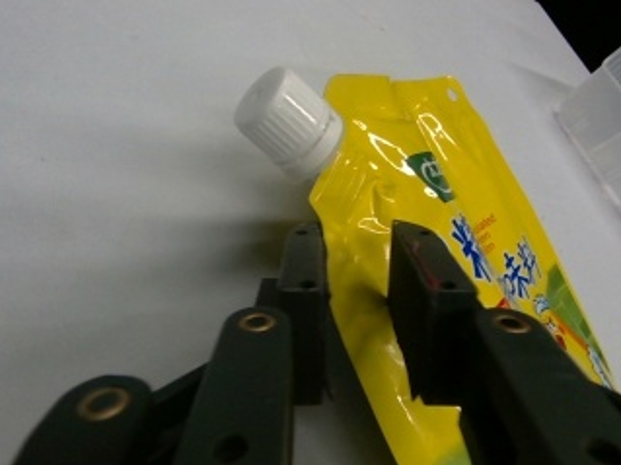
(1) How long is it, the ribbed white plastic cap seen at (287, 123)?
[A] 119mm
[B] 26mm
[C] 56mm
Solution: B
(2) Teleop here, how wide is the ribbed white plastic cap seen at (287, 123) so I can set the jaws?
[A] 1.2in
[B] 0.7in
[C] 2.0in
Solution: B
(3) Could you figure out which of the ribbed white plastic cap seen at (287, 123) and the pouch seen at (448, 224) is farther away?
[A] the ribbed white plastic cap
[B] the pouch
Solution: B
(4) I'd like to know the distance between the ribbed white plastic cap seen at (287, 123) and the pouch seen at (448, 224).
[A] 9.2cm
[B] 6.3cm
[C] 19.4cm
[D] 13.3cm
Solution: B
